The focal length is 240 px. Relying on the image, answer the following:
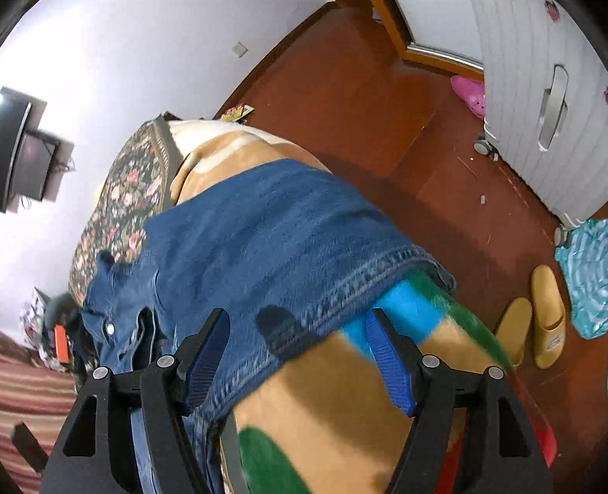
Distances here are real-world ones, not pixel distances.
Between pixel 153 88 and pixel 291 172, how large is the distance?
4.717ft

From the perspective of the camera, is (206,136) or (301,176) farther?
(206,136)

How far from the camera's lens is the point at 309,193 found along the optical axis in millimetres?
166

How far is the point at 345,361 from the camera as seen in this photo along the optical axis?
0.104 metres

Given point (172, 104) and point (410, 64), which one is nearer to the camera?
point (410, 64)

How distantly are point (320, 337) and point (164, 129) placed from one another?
680mm

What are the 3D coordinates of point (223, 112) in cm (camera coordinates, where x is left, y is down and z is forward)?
(51.6, -88.6, 134.1)

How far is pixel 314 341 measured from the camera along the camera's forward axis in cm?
11.3

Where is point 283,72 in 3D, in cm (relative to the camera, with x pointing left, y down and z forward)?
(11.2, -105.5, 116.7)

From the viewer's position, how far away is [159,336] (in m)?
0.217

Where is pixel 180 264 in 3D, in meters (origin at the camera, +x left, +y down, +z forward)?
(0.103, 0.014, 0.183)

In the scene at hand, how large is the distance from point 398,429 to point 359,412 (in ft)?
0.068

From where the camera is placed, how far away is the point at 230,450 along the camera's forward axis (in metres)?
0.114

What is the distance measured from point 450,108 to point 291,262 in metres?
0.822

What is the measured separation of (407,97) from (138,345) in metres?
0.998

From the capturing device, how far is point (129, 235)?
375 millimetres

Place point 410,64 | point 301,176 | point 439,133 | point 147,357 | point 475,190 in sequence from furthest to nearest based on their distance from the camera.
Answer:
point 410,64 > point 439,133 > point 475,190 > point 147,357 > point 301,176

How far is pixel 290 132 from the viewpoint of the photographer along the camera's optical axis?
975mm

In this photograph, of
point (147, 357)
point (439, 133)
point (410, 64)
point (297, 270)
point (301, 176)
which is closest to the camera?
point (297, 270)

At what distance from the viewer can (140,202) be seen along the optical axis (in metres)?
0.428

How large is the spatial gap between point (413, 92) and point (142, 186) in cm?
92.3

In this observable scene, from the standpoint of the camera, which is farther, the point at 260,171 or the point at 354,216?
the point at 260,171

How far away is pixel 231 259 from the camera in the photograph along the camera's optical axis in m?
0.166
